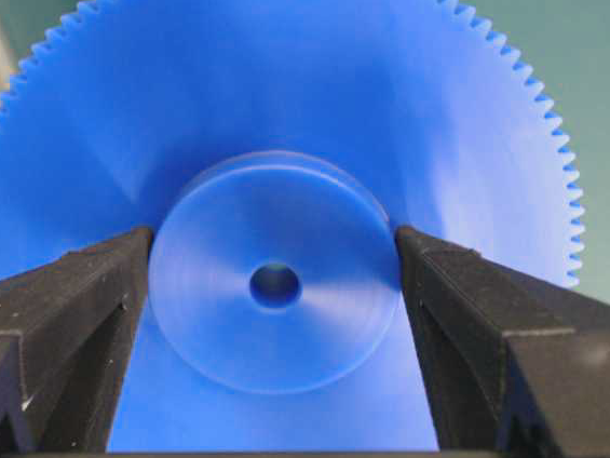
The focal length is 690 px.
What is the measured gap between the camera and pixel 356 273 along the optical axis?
159 millimetres

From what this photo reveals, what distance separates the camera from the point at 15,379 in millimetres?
93

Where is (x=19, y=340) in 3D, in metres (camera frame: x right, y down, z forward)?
(-0.040, 0.016, 0.095)

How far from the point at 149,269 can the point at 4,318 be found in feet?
0.18

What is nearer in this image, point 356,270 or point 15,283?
point 15,283

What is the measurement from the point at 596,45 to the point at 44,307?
21.8 centimetres

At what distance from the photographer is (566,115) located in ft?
0.84

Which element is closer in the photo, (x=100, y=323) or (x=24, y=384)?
(x=24, y=384)

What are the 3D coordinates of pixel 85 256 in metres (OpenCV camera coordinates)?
(-0.043, 0.005, 0.135)

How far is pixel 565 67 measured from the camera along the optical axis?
25.1 centimetres

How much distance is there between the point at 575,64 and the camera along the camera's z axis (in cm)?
25.0

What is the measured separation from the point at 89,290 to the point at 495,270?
0.244 feet

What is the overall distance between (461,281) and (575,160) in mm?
160

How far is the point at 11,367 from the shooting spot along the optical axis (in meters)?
0.09

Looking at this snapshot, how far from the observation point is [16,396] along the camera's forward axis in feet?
0.31

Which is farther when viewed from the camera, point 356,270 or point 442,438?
point 356,270

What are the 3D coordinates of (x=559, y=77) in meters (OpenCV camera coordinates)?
(0.093, -0.056, 0.252)

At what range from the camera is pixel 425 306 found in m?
0.14

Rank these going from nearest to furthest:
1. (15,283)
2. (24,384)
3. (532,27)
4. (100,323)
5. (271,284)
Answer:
1. (24,384)
2. (15,283)
3. (100,323)
4. (271,284)
5. (532,27)

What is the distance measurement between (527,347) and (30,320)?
71 millimetres

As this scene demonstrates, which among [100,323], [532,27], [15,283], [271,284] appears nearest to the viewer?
[15,283]

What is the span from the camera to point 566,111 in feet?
0.84

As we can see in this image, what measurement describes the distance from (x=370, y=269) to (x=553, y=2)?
146 mm
